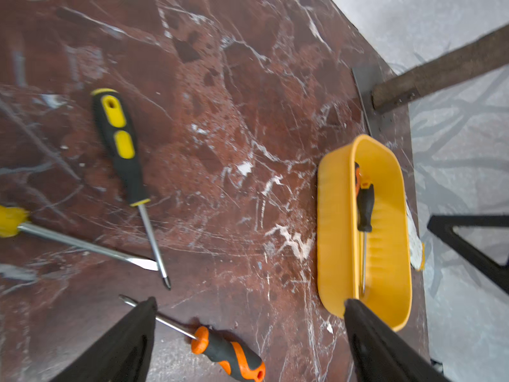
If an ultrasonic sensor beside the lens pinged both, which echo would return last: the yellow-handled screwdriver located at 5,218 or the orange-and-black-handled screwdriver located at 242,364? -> the orange-and-black-handled screwdriver
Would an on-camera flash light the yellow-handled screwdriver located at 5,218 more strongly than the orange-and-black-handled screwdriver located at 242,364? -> yes
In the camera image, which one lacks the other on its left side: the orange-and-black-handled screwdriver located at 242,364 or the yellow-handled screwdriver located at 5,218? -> the yellow-handled screwdriver
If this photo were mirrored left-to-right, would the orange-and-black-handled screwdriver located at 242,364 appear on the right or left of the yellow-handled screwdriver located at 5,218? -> left
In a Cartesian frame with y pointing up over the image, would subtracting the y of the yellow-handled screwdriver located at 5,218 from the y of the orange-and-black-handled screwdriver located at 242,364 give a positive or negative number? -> negative
